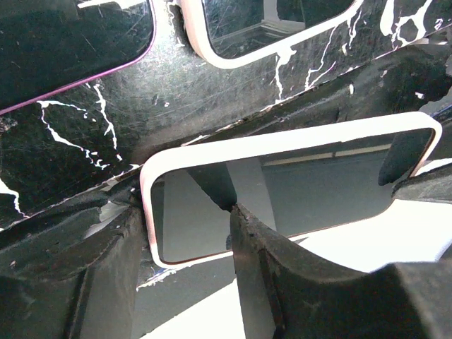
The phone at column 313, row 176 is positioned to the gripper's right.
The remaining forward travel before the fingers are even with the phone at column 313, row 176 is 0.01 m.
